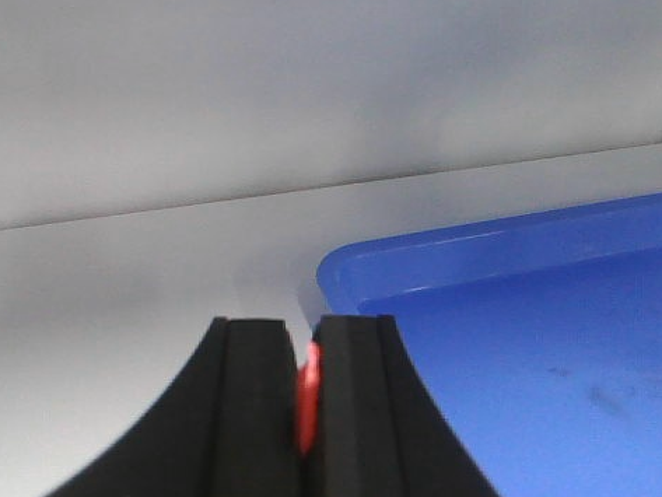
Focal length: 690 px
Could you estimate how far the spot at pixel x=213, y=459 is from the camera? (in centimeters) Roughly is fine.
It's roughly 8 centimeters from the lens.
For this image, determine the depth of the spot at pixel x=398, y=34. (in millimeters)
It's 525 millimeters away.
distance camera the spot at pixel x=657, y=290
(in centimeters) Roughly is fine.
It's 45 centimeters away.
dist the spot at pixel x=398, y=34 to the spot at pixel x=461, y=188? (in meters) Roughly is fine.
0.14 meters or so.
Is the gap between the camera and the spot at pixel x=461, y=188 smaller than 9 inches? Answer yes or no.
no
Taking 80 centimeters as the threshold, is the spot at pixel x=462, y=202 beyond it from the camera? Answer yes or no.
no
